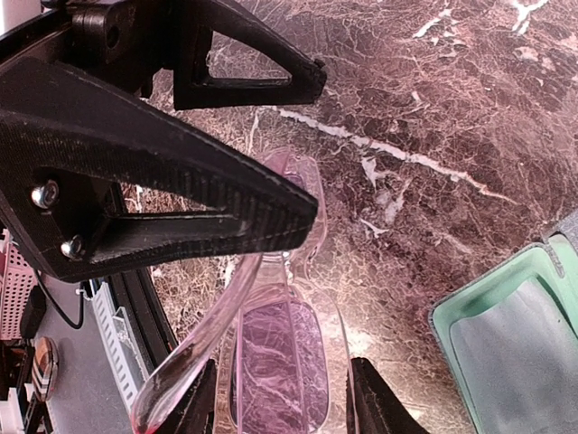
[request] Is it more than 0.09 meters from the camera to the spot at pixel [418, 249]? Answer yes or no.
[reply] Yes
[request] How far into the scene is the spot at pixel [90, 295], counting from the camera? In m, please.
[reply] About 0.356 meters from the camera.
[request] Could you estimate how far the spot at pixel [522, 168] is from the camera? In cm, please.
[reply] It's roughly 12.6 centimeters from the lens.
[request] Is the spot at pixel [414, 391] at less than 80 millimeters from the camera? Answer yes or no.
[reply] No
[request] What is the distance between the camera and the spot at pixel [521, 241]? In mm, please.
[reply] Its depth is about 121 millimeters.
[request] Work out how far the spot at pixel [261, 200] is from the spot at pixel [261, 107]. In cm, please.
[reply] approx 19.8 centimeters
